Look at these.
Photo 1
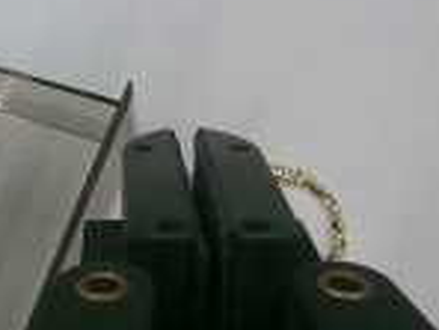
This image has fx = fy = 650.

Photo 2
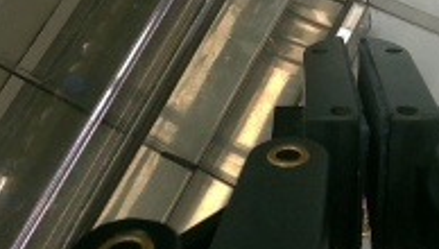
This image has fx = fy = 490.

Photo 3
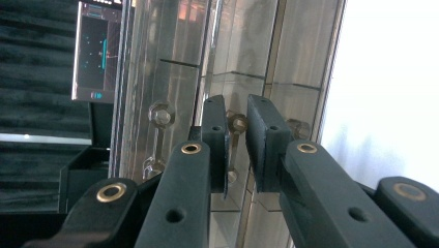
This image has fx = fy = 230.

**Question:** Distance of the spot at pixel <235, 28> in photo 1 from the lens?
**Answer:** 25.2 cm

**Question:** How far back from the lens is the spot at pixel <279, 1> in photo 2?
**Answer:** 12.5 cm

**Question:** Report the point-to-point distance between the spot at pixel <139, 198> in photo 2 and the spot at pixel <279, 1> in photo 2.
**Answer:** 5.9 cm

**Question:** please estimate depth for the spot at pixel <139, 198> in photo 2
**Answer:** 10.7 cm

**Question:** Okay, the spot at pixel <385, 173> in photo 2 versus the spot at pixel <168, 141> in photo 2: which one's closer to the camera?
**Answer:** the spot at pixel <385, 173> in photo 2

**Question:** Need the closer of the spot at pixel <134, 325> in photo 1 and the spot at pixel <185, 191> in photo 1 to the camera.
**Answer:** the spot at pixel <134, 325> in photo 1

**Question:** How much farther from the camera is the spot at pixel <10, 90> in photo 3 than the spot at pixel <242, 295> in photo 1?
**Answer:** 138.6 cm

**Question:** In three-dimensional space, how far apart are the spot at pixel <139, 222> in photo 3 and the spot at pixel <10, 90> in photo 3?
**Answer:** 196.8 cm

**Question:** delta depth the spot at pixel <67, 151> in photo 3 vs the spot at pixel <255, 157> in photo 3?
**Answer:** 148.1 cm

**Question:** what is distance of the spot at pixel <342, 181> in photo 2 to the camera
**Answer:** 8.5 cm

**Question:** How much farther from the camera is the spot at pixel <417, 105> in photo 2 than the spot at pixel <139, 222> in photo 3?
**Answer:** 2.1 cm

